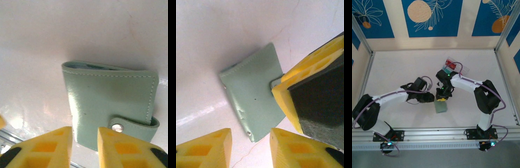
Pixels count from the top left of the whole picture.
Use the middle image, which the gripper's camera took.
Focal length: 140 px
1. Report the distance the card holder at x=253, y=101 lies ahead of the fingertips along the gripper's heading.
76 millimeters
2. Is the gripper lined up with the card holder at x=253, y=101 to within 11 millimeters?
nope
